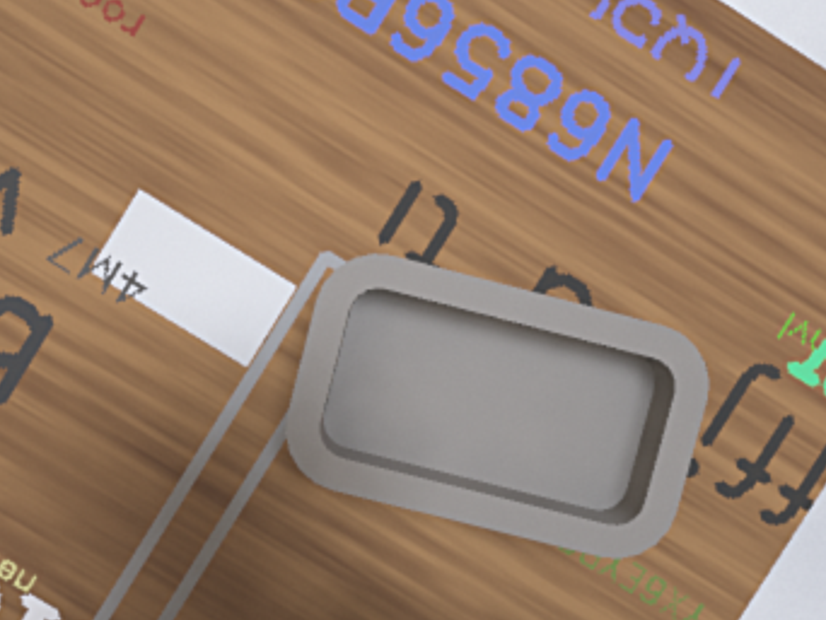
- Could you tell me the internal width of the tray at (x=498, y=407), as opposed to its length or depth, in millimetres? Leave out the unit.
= 37
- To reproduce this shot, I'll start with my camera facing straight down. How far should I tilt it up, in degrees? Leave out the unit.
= 4
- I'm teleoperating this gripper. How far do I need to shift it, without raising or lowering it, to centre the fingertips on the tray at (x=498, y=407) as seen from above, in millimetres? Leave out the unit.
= 41
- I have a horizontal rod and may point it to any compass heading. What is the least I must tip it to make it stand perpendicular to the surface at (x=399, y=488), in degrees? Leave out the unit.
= 89
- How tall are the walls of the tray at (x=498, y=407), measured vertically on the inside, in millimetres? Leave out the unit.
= 10
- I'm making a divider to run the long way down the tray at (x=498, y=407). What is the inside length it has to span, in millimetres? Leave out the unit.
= 71
